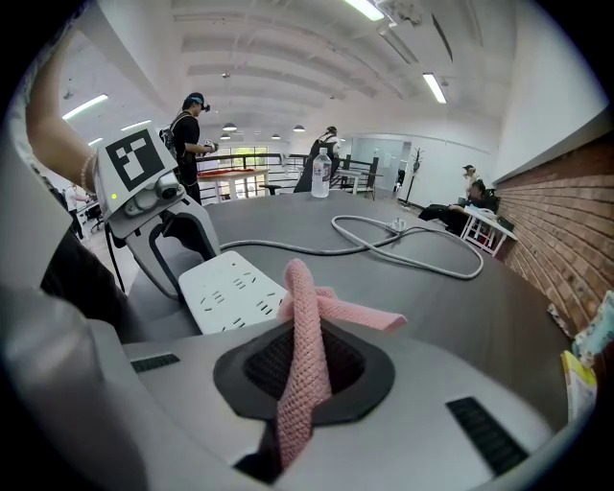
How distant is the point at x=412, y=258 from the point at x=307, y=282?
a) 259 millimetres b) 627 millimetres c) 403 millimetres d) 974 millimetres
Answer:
a
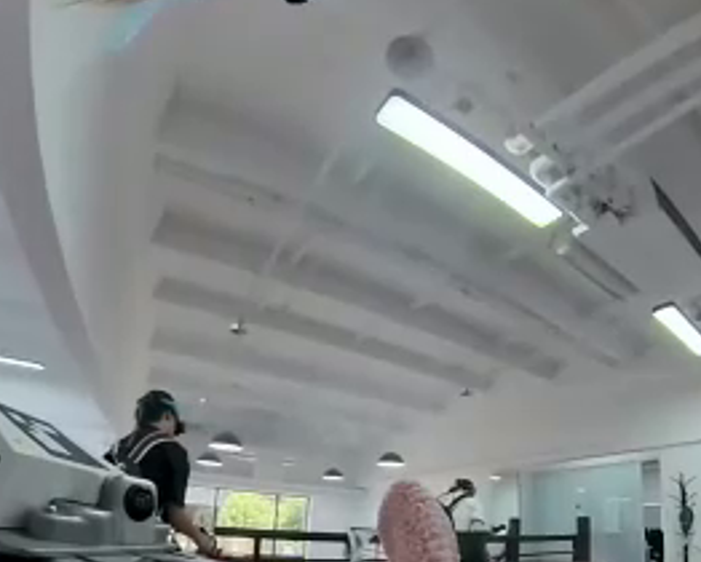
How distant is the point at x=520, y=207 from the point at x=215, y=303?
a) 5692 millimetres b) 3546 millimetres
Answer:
b
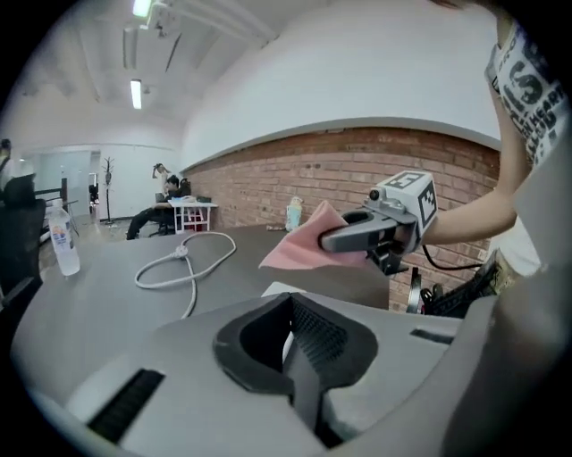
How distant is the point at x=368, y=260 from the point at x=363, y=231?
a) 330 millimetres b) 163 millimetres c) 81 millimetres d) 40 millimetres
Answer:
c
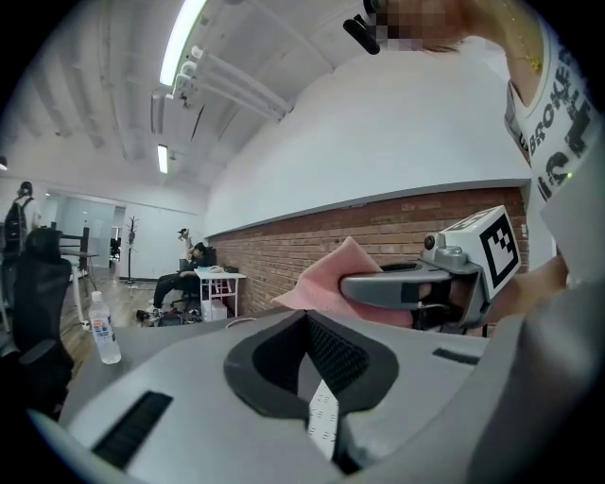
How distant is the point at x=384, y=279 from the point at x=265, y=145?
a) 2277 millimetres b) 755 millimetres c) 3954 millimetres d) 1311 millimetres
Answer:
a
